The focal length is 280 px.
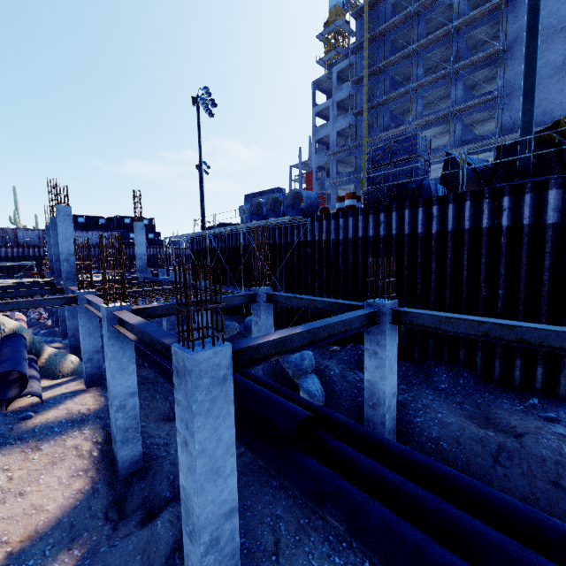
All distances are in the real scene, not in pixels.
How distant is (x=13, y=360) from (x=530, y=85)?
19.3m

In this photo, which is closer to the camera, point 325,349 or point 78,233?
point 325,349

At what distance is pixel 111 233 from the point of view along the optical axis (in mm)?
43781

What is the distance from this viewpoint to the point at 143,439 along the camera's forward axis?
29.9ft

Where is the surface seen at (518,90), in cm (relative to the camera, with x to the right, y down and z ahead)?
(2160, -1763, 2594)

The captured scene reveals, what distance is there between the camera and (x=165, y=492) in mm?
7262

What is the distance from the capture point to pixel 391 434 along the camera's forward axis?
24.5 feet

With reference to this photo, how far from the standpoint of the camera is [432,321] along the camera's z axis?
21.0 ft

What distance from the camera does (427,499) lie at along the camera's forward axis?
4.64 metres

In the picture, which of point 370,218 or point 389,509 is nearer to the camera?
point 389,509

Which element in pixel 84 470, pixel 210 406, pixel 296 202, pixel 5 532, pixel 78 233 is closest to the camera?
pixel 210 406

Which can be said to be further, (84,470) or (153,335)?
(84,470)

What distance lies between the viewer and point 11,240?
36.3m

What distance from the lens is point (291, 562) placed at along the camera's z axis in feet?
18.0

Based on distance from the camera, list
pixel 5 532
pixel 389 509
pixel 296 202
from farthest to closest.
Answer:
pixel 296 202 > pixel 5 532 > pixel 389 509

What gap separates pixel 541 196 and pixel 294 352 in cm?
861

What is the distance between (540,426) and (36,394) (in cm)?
1526

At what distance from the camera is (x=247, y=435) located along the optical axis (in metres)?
6.61

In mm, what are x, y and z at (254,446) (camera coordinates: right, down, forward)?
(-644, 3655, 6340)

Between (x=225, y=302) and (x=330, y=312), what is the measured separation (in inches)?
147

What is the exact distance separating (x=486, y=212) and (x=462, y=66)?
29595 millimetres

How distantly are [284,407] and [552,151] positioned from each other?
12.6m

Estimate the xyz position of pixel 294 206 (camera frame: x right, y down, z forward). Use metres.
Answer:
(0.66, -4.55, 16.84)
